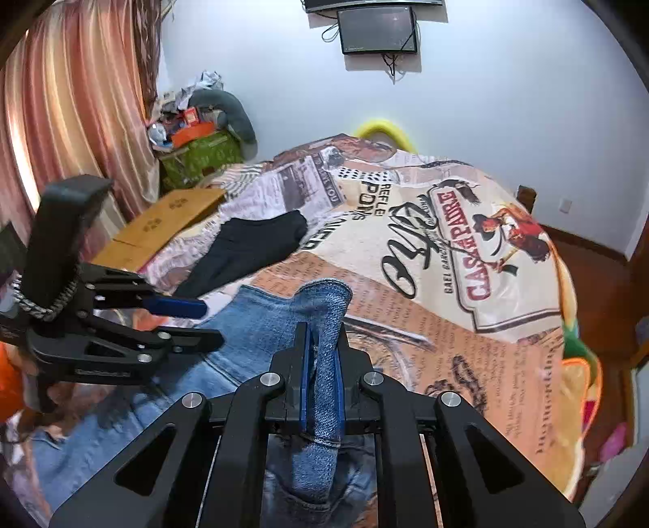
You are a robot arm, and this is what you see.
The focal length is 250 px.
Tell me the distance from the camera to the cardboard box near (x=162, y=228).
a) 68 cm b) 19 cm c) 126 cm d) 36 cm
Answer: a
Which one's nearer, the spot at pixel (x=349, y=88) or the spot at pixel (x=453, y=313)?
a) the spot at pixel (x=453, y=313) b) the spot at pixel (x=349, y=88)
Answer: a
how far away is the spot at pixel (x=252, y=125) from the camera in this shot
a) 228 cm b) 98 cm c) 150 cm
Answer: c
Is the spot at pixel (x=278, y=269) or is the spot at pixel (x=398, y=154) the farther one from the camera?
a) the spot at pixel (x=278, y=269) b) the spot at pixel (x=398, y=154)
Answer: b
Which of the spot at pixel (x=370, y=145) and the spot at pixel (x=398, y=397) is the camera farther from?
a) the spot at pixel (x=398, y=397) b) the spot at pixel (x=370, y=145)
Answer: b
